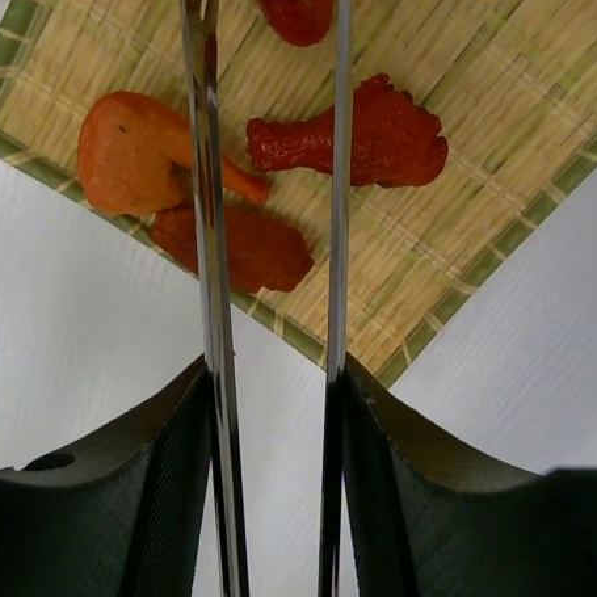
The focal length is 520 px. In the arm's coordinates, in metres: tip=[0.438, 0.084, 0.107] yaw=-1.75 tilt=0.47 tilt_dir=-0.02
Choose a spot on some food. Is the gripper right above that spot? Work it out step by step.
Food: at (399, 150)
Spot straight below the gripper: (289, 271)
Error right in the picture ≈ 0.038 m
Error up in the picture ≈ 0.052 m
Picture right, in the arm's axes = (cos(yaw), sin(yaw)) = (cos(-1.75), sin(-1.75)) = (-0.178, -0.984)
Picture up, in the arm's axes = (-sin(yaw), cos(yaw)) = (0.984, -0.178)
Move = error right · picture right + error up · picture up = 0.038 · (-0.178, -0.984) + 0.052 · (0.984, -0.178) = (0.044, -0.047) m
Target = tip + move = (0.438, 0.084) + (0.044, -0.047) = (0.482, 0.037) m
Length of the move = √(0.044² + (-0.047)²) = 0.064 m
Lined up (within 0.02 m)? 0.064 ≥ 0.02, so no
